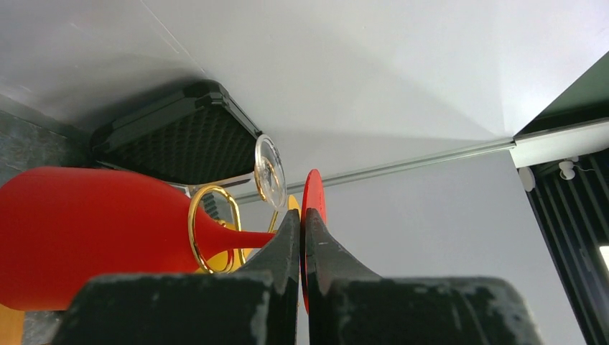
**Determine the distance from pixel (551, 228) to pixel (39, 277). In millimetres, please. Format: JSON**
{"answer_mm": 3136}

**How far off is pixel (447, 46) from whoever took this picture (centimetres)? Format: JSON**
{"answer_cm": 49.3}

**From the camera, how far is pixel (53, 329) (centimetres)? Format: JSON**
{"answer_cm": 39.1}

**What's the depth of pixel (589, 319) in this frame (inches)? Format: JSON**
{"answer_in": 89.7}

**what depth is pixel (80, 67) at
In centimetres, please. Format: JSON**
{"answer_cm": 38.9}

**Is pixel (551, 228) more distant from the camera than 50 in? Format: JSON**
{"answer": true}

